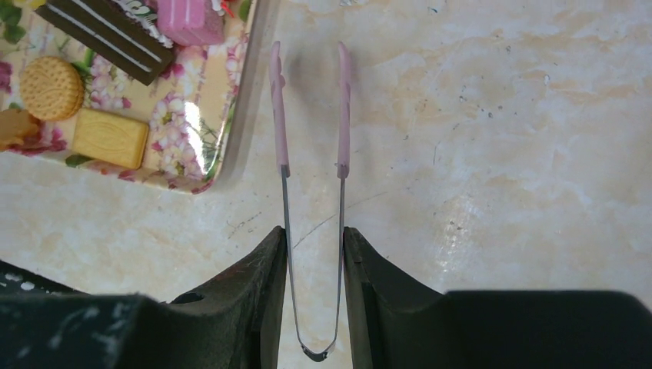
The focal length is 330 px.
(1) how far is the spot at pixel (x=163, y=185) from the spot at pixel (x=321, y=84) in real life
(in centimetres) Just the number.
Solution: 13.1
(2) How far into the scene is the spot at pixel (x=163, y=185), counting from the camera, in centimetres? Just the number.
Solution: 23.2
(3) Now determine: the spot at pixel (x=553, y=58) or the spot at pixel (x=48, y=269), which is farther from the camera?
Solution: spot at pixel (x=48, y=269)
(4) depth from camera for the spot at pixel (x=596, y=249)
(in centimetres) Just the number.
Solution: 20.5
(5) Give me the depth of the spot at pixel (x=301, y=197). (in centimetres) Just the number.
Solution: 23.4
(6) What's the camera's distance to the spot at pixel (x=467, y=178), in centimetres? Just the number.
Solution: 21.6
